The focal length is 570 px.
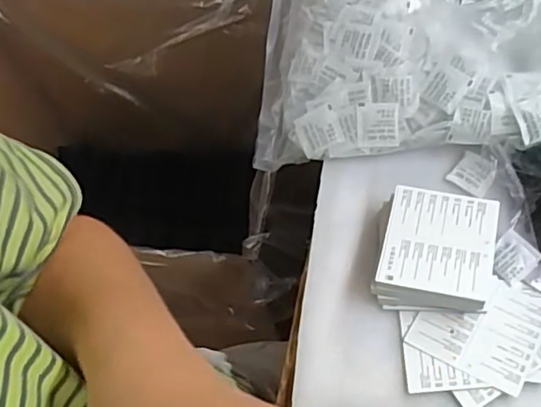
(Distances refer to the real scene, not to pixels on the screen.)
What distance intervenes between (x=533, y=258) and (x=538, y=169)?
8.2 cm

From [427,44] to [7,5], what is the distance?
82.5 centimetres

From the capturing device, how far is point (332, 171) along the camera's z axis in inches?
22.06

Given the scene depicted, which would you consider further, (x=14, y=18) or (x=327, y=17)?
(x=14, y=18)

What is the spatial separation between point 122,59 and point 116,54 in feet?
0.07

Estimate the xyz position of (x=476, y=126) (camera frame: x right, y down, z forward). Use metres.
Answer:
(0.196, -0.073, 0.522)

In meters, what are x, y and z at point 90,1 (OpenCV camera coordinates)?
(-0.285, -0.330, 1.052)

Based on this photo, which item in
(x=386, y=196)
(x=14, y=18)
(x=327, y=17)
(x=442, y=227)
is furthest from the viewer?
(x=14, y=18)

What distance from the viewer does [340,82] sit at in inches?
22.24

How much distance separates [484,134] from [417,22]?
0.13 m

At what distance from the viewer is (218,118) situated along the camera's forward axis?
3.725 ft

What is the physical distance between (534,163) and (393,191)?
133mm

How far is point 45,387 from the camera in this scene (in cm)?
24.4

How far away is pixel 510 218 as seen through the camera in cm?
49.7

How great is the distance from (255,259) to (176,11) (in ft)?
1.65

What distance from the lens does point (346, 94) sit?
55.8 centimetres

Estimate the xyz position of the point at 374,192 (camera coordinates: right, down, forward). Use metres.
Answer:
(0.102, -0.010, 0.534)

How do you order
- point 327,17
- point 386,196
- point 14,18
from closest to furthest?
1. point 386,196
2. point 327,17
3. point 14,18

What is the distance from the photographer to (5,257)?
0.30m

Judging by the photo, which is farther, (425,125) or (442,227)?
(425,125)

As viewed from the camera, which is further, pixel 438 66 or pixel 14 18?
pixel 14 18

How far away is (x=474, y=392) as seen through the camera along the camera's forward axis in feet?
1.37

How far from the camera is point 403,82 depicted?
543mm
